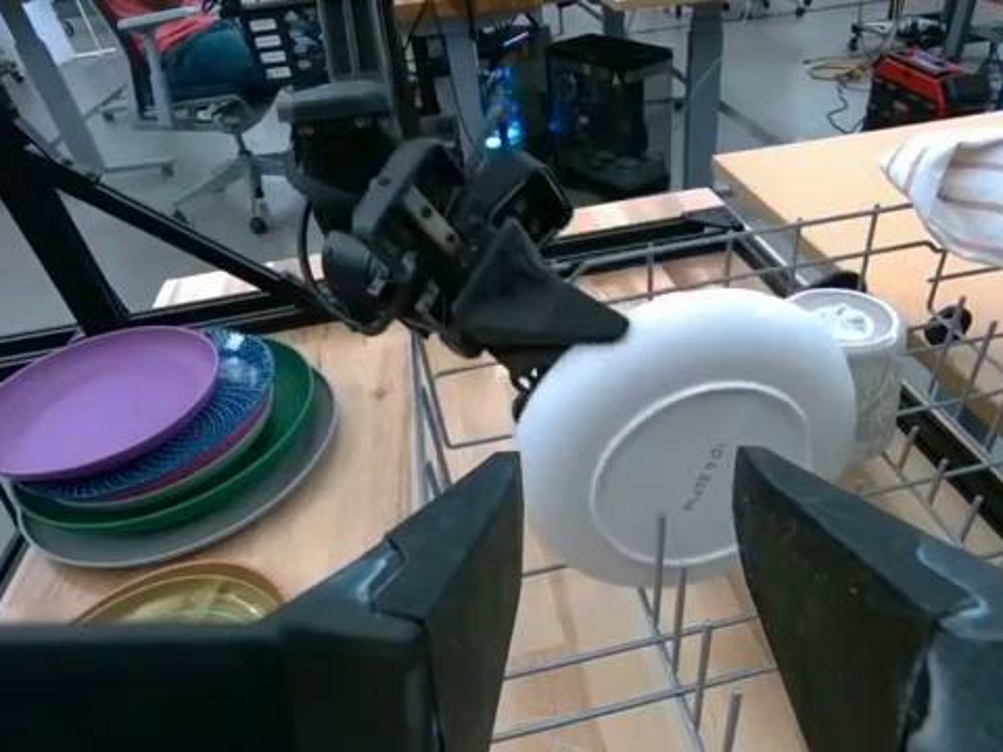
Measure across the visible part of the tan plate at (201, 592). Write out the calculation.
Real span ≈ 11.6 cm
Opposite edges: (113, 592), (281, 592)
Span in pixels = 281 - 113 = 168 px
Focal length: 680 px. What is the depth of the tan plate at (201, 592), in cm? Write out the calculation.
Distance from the camera = focal length × real span / span in pixels = 680 × 11.6 / 168 = 47.0 cm
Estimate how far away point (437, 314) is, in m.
0.350
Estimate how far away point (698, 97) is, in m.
2.210
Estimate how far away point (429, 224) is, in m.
0.310
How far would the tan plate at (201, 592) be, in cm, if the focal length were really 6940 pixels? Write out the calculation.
Distance from the camera = focal length × real span / span in pixels = 6940 × 11.6 / 168 = 479.2 cm
